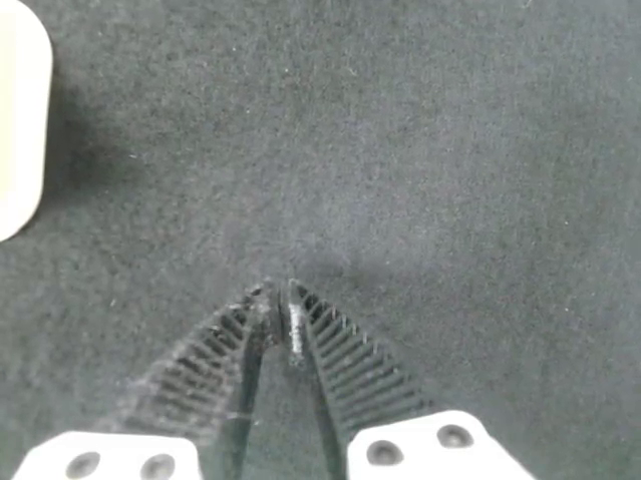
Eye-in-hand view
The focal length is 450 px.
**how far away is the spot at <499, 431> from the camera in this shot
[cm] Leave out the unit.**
14.8

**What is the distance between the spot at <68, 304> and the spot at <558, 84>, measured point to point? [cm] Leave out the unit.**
17.0

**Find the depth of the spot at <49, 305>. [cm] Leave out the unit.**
13.2

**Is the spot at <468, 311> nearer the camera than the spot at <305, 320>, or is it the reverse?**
spot at <305, 320>

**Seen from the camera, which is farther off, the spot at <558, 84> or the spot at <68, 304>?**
spot at <558, 84>

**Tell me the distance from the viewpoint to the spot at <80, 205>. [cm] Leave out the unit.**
13.4

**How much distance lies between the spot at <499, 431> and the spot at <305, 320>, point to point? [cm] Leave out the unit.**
8.1

